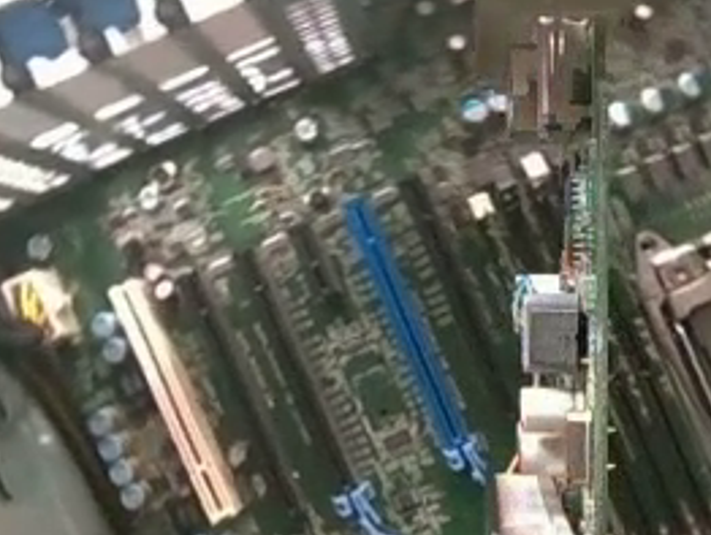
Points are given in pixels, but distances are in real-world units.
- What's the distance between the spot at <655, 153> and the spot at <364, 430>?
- 139 mm.
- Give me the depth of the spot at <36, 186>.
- 362 mm.
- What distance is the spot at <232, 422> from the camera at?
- 375 mm.
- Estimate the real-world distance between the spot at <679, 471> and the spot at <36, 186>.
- 234 mm.
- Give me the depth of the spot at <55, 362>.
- 377 mm.
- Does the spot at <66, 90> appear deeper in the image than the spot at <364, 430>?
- No.
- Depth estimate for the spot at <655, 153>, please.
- 364 mm.
